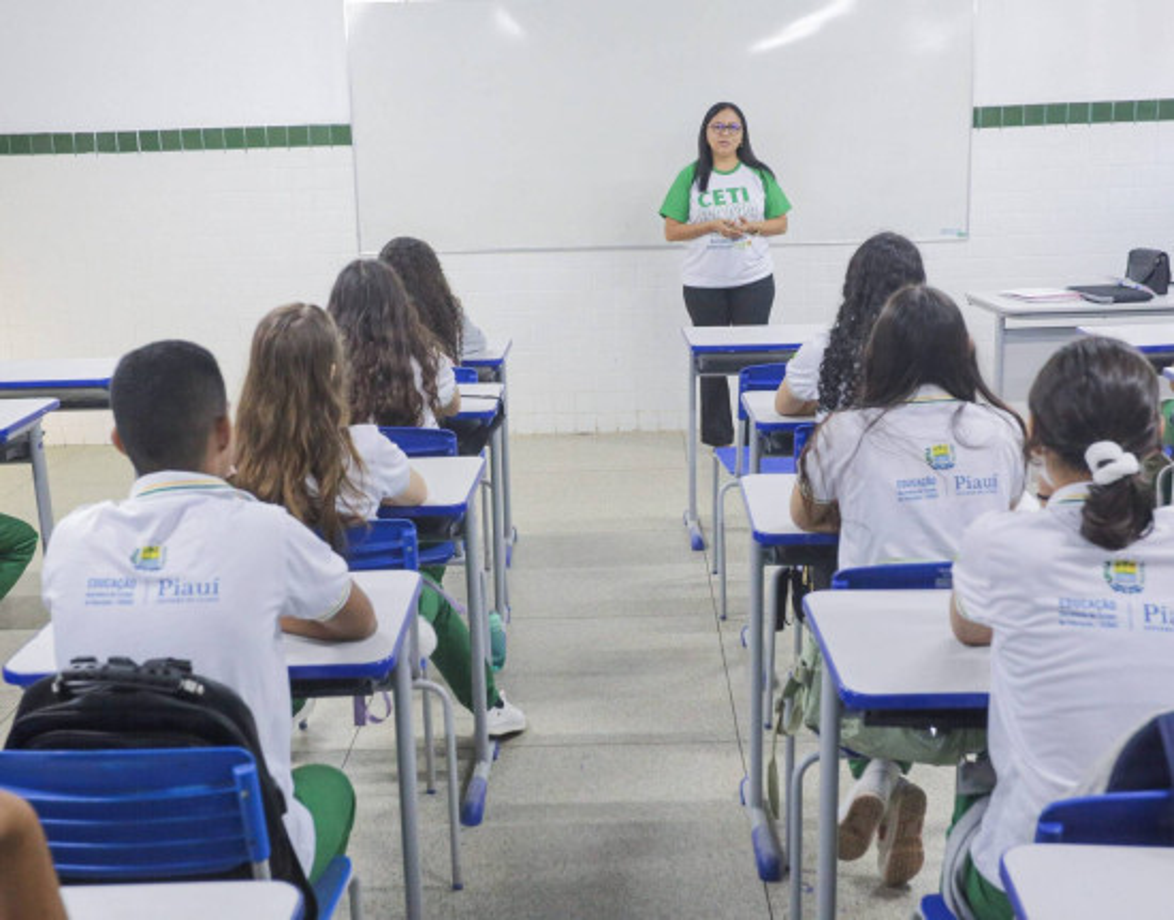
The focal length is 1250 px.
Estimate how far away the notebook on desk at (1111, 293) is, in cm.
529.3
